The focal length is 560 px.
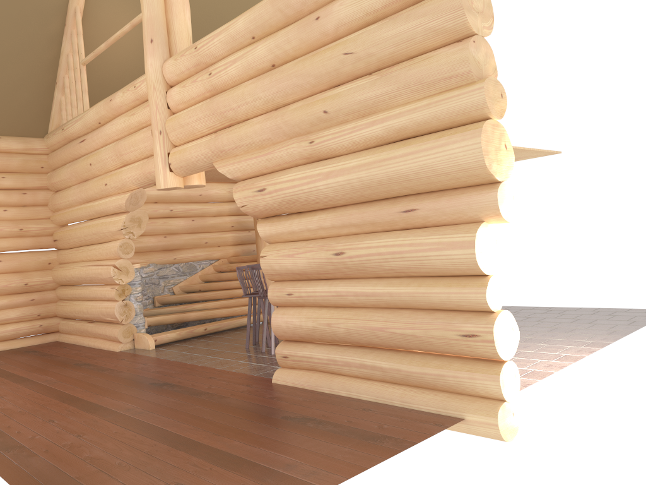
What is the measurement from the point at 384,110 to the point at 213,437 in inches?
132

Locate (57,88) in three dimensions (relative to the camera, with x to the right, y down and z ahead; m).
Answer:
(-5.51, -3.20, 11.60)

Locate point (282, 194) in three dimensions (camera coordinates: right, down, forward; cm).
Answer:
(-45, -53, 626)

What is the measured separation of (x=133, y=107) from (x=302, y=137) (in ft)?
14.5

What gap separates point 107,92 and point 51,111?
1.24 metres

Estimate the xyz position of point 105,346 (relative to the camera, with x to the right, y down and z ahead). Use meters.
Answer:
(-3.97, 1.90, 10.22)

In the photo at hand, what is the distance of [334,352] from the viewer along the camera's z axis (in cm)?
595

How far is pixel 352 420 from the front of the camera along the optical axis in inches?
193

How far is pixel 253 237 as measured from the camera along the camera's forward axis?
1349 centimetres

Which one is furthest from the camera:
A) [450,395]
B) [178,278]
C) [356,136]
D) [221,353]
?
[178,278]

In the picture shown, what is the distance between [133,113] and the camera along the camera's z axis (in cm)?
907

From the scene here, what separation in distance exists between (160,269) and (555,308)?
7916 mm

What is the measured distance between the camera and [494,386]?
4.56m

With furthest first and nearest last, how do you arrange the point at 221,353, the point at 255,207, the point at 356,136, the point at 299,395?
1. the point at 221,353
2. the point at 255,207
3. the point at 299,395
4. the point at 356,136

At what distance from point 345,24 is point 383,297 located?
9.08 ft

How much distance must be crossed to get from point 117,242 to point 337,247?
5626 mm

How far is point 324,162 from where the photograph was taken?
5.90 meters

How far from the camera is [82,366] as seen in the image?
8.74m

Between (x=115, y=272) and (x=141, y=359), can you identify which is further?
(x=115, y=272)

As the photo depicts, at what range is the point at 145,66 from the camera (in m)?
8.32

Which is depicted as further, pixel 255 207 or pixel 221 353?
pixel 221 353

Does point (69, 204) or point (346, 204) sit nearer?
point (346, 204)

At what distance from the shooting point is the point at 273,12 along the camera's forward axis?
20.9ft
